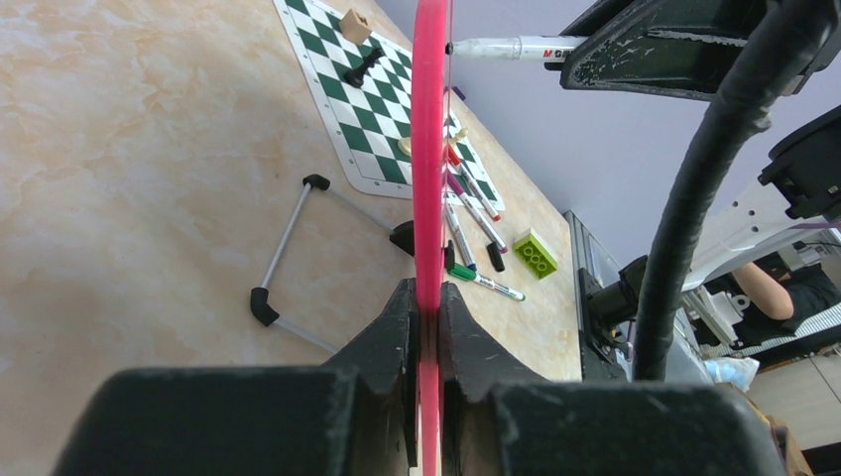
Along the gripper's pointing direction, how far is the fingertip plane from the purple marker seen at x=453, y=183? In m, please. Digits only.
0.347

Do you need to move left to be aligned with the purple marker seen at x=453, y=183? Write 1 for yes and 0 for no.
0

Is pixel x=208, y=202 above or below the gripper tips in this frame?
above

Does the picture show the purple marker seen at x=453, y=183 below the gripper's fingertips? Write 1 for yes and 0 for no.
0

